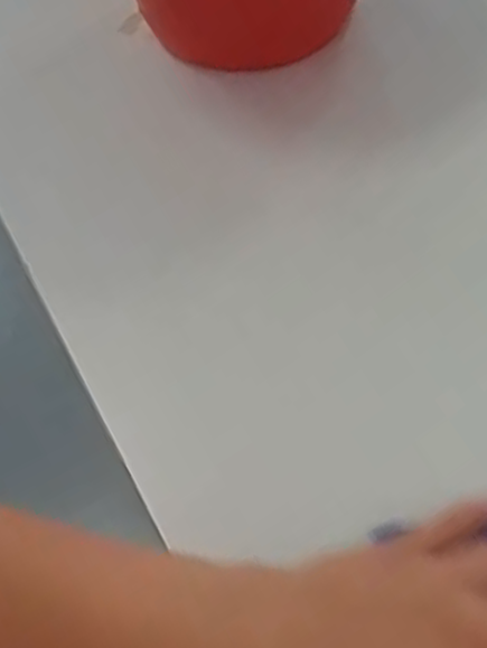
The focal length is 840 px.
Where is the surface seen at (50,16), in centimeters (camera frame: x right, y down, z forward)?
(-12.9, -20.7, 56.6)

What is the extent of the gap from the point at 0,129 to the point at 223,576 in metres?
0.427

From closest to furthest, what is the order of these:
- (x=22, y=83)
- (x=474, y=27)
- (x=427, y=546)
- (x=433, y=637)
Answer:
(x=433, y=637) → (x=427, y=546) → (x=22, y=83) → (x=474, y=27)

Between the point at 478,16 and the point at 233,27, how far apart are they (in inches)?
8.99

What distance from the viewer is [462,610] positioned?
30.0 cm

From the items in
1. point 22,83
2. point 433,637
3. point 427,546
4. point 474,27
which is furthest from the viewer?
point 474,27

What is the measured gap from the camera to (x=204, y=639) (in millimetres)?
298

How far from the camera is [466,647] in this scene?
29.0 cm

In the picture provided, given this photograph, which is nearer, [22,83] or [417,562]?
[417,562]

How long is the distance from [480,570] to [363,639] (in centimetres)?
5.7

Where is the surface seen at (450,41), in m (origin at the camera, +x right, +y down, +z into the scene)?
(0.170, -0.232, 0.666)

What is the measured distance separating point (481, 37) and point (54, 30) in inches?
13.47

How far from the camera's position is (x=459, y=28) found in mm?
658

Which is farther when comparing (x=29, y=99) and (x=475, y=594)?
(x=29, y=99)

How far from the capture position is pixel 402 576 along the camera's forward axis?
307mm

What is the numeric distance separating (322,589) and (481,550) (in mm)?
66

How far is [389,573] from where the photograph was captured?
0.308 m

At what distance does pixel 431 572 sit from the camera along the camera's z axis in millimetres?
310

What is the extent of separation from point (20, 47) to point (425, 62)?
31.9 centimetres

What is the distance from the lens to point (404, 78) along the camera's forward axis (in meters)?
0.684

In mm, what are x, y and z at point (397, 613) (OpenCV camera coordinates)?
(54, 100, 293)

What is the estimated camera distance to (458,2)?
0.639 m
